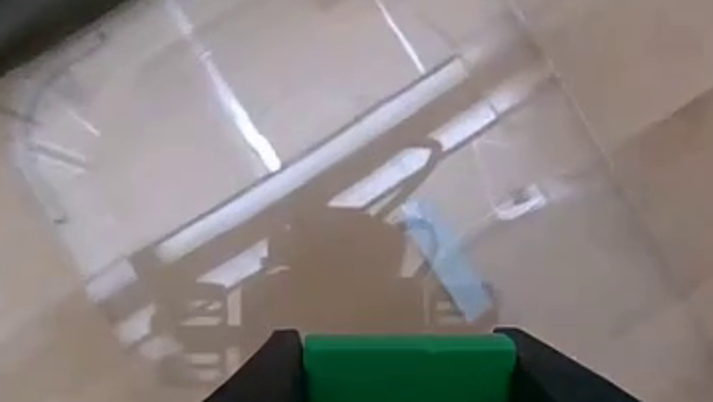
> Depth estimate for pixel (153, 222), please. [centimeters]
18.1 cm
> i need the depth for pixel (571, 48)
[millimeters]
193 mm
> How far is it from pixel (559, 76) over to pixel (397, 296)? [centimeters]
7.9 cm
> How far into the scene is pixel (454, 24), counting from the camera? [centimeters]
19.1 cm
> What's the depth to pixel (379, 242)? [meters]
0.184 m
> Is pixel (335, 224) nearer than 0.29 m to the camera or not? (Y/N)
Y
